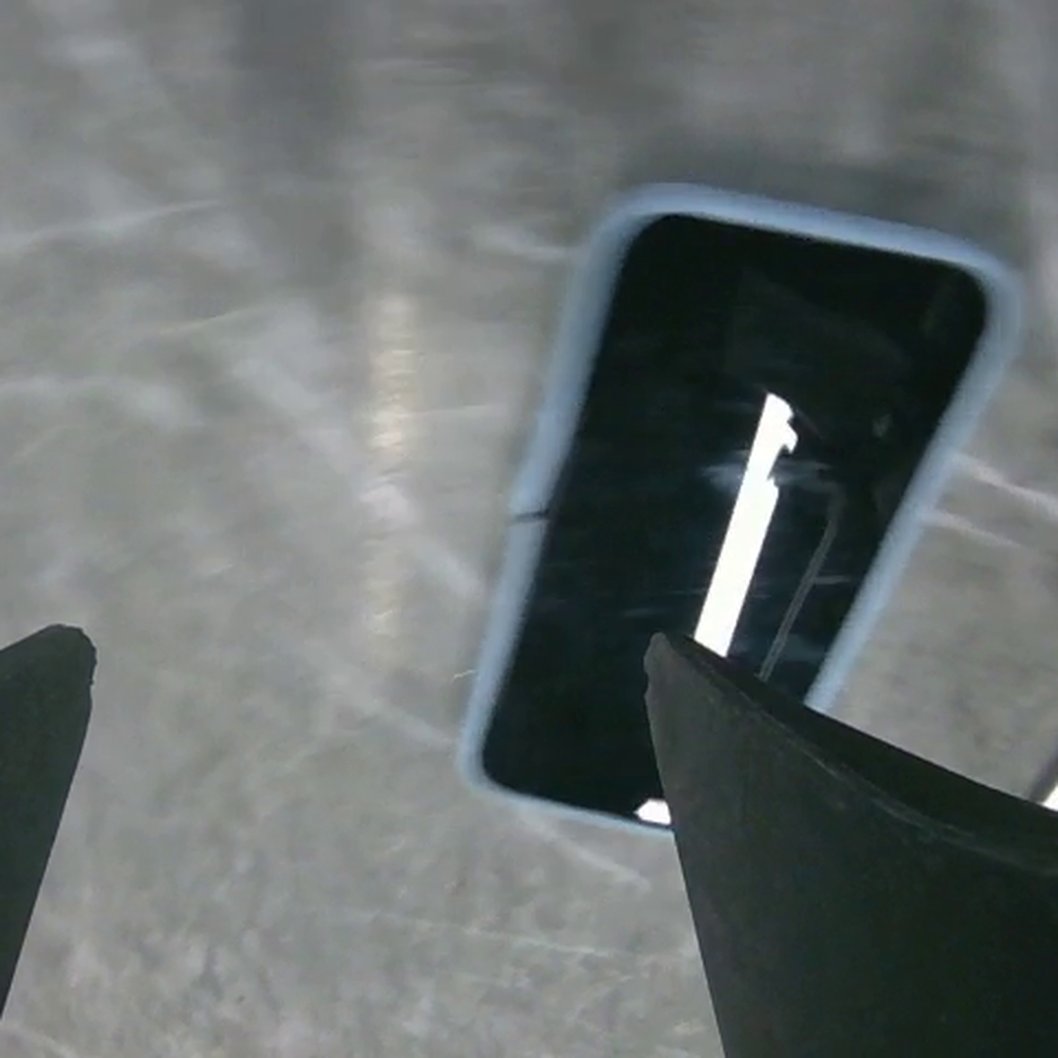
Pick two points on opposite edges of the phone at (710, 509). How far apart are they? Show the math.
Physical size ≈ 8.1 cm
Edge pixels: (526, 457), (899, 564)
Apparent size = √((899 − 526)² + (564 − 457)²) = 388 px
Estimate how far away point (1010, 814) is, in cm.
7.6
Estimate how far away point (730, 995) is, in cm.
11.1
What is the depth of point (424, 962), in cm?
30.0
